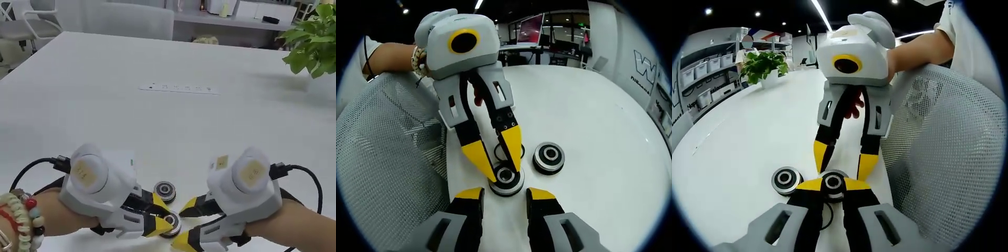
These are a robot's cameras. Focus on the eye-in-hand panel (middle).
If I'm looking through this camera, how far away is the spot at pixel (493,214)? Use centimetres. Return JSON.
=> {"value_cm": 10.2}
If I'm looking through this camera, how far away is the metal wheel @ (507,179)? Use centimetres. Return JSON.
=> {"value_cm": 11.7}
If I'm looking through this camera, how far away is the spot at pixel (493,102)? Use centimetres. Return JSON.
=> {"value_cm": 11.4}
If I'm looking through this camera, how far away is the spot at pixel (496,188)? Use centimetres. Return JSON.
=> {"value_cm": 11.0}
